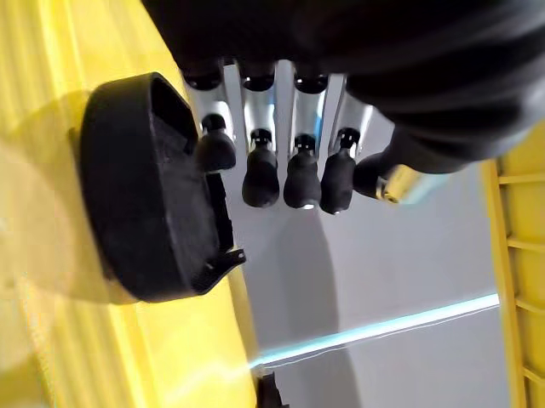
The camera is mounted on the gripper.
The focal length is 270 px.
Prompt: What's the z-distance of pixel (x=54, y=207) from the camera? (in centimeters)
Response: It's roughly 13.4 centimeters from the lens.

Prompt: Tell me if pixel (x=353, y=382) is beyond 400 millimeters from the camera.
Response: yep

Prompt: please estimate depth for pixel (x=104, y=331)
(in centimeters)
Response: Somewhere near 14.2 centimeters.

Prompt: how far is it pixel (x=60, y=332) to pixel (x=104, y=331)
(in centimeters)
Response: About 1.9 centimeters.

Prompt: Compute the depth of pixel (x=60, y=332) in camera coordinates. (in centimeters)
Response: Roughly 12.9 centimeters.

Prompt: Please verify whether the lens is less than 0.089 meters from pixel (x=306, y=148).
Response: nope

